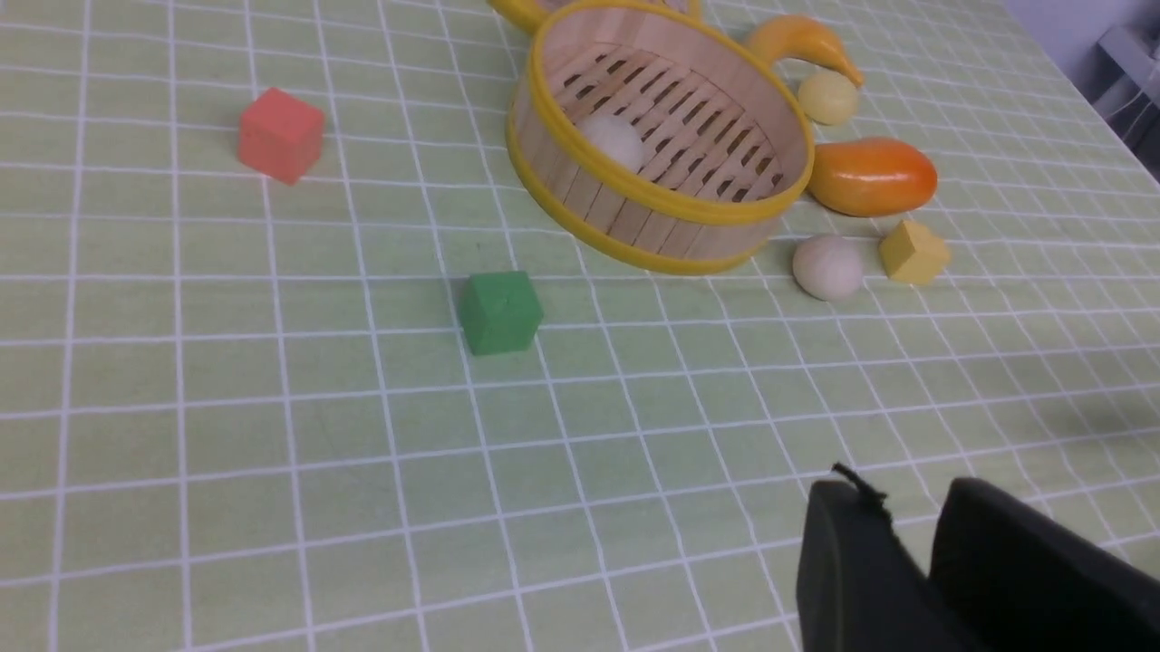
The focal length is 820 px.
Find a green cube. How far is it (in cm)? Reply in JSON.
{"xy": [498, 311], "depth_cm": 47.6}
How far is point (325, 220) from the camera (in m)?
0.509
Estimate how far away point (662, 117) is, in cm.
66.0
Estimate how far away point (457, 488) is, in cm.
44.1
